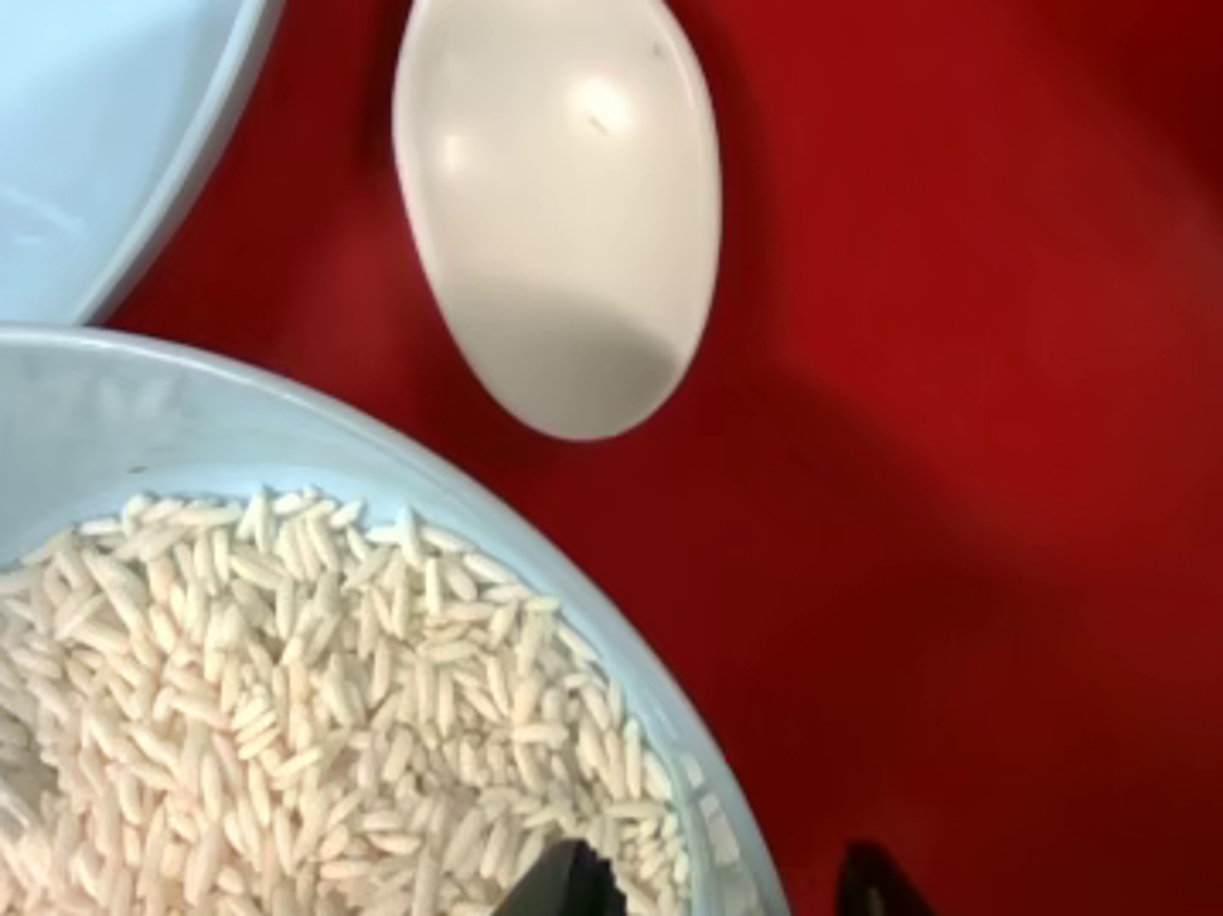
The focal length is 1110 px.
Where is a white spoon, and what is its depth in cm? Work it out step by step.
Location: (556, 131)
Endpoints: (396, 165), (717, 165)
Apparent size = 717 - 396 = 321 px
Physical size ≈ 3.2 cm
Depth = focal length × physical size / apparent size = 1110 × 3.2 / 321 = 11.1 cm
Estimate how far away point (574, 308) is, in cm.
11.2
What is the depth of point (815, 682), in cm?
12.4
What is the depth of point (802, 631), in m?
0.124
